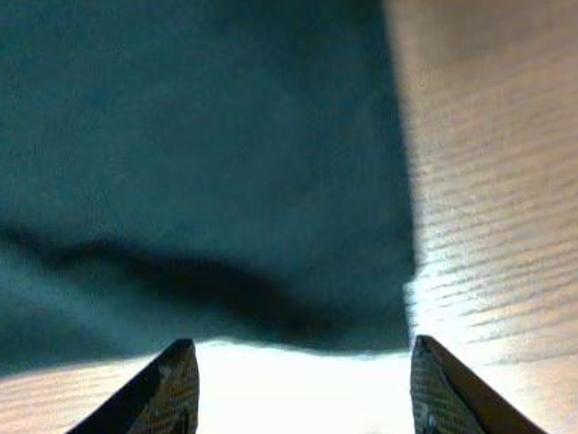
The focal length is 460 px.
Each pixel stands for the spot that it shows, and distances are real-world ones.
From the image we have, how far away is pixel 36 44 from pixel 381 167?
120 mm

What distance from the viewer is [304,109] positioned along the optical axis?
0.15 meters

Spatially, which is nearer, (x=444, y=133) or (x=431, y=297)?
(x=444, y=133)

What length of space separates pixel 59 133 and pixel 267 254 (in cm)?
8.5

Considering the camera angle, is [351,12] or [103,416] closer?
[103,416]

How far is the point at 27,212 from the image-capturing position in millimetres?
176

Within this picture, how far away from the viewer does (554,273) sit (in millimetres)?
172

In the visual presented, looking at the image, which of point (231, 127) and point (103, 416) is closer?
point (103, 416)

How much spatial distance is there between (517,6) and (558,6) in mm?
12

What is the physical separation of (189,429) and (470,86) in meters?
0.12

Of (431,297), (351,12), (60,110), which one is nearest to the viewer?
(351,12)

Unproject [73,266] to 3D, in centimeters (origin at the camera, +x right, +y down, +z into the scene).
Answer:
(-8.5, 1.9, 18.5)

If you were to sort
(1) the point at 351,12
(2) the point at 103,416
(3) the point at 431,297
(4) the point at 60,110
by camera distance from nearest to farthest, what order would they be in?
(2) the point at 103,416, (1) the point at 351,12, (4) the point at 60,110, (3) the point at 431,297

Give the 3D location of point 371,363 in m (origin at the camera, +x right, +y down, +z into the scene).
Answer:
(0.035, 0.062, 0.198)

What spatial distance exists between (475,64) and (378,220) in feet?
0.20

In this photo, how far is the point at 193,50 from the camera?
0.15 metres

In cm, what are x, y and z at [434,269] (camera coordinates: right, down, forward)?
(5.5, 2.0, 17.5)

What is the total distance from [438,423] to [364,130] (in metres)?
0.10

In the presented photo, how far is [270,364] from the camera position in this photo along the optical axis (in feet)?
0.66

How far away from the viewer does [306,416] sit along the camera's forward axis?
215mm

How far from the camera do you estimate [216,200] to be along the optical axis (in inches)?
6.62

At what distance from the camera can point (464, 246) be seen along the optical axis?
0.556ft

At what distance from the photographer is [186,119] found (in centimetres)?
15.6
